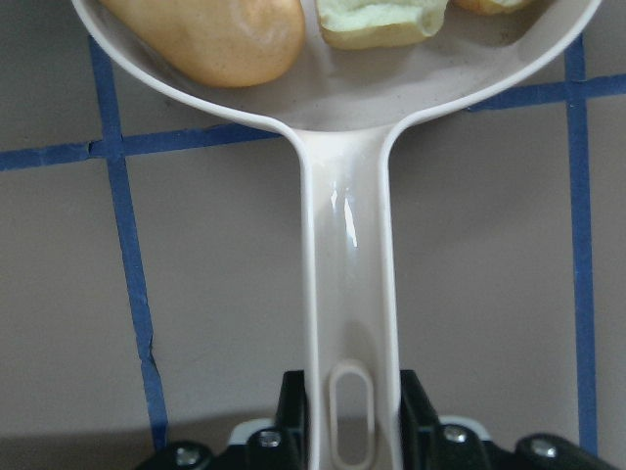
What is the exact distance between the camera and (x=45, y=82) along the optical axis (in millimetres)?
232

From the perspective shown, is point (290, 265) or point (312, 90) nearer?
point (312, 90)

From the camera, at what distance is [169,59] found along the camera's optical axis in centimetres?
19.0

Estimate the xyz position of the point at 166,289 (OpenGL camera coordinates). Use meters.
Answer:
(-0.079, -0.029, -0.243)

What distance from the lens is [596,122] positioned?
229 mm

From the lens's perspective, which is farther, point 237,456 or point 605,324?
point 605,324

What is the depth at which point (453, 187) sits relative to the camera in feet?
0.768

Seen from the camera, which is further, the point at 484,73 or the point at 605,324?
the point at 605,324

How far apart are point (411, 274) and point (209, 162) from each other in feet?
0.395

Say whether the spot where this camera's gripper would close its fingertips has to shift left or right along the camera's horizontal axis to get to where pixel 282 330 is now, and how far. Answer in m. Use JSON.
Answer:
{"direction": "left", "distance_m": 0.029}

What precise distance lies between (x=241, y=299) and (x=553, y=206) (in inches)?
6.67

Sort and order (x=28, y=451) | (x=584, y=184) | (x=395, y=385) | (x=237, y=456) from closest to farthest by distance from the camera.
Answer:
(x=237, y=456)
(x=395, y=385)
(x=584, y=184)
(x=28, y=451)

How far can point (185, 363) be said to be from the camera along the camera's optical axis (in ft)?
0.811

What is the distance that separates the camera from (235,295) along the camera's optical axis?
0.242 meters

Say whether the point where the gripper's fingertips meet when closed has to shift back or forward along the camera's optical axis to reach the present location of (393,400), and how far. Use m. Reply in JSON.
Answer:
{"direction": "back", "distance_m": 0.028}

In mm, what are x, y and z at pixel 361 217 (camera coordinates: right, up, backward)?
(15, 6, -148)

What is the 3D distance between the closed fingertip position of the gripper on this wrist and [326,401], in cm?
2.4

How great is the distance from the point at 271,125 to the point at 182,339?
13.8 centimetres

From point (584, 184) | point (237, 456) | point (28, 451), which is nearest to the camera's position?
point (237, 456)

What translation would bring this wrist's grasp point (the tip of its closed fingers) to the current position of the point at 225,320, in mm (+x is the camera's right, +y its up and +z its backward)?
(-60, 12, -84)

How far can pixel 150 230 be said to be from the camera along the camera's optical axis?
0.240 m

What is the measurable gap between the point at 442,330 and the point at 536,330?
5.0cm

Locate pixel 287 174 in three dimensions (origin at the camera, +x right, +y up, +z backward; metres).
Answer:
(-0.014, 0.031, -0.235)

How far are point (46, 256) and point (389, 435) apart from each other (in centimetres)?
20.6

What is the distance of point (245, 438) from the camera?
0.113 m

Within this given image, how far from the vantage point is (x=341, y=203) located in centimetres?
15.0
